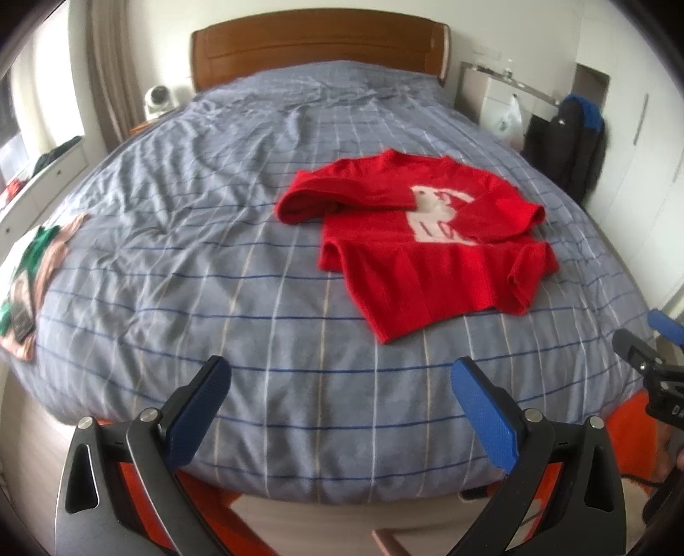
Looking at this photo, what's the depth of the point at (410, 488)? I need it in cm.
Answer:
around 17.4cm
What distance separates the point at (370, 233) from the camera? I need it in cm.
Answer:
around 31.2cm
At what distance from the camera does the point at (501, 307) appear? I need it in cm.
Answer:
around 24.4cm
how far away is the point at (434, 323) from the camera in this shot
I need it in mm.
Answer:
around 243mm
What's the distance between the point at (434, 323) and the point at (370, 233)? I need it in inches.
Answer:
around 5.2in
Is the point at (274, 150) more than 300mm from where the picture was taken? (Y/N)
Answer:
Y
